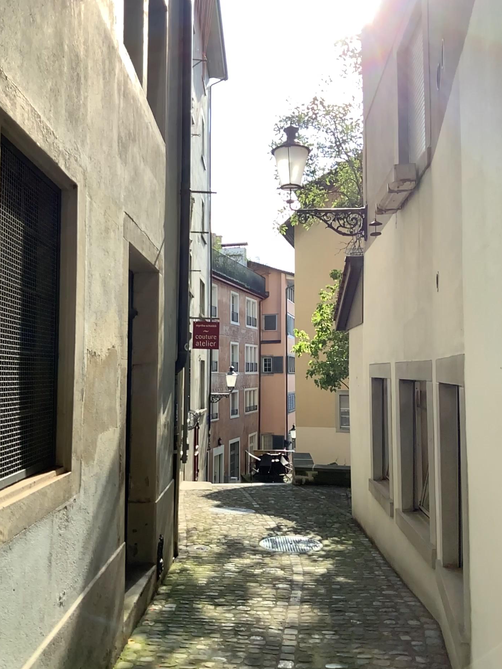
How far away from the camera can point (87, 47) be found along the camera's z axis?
285cm

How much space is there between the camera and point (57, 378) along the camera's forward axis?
2531mm

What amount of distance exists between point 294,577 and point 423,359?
2214 millimetres

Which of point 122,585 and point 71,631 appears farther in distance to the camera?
point 122,585

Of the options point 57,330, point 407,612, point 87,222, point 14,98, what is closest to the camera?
point 14,98

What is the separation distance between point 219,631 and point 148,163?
337cm

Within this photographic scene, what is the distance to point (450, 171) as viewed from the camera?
3161 millimetres

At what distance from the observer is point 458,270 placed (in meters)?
2.83

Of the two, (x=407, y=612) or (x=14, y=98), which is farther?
(x=407, y=612)

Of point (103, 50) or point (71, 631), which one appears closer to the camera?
point (71, 631)

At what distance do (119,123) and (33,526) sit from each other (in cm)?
248

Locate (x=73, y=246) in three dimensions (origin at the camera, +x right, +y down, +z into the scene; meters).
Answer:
(-0.82, -0.41, 2.67)

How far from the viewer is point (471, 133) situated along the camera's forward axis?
91.0 inches

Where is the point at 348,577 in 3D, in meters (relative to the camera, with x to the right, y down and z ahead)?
(0.83, 2.07, 4.88)

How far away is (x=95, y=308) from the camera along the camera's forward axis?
2911mm

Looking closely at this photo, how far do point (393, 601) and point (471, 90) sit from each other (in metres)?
3.60

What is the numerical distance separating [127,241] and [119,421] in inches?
47.3

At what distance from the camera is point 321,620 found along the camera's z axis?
394 cm

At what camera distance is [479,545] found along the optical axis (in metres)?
2.15

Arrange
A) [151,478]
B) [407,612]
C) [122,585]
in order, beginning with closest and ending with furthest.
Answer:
[122,585], [407,612], [151,478]

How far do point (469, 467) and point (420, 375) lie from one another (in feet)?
6.38

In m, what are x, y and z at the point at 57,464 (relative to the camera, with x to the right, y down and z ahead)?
(-0.84, 0.57, 2.50)

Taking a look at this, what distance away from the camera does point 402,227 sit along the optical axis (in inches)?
195
